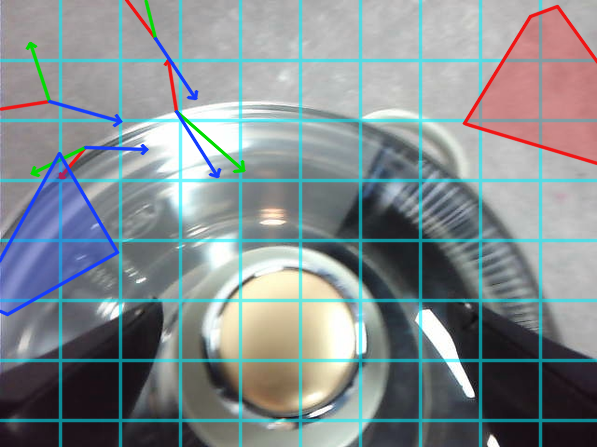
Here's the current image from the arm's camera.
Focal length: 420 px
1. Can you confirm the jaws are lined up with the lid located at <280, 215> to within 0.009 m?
No.
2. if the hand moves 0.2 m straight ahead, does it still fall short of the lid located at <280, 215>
No.
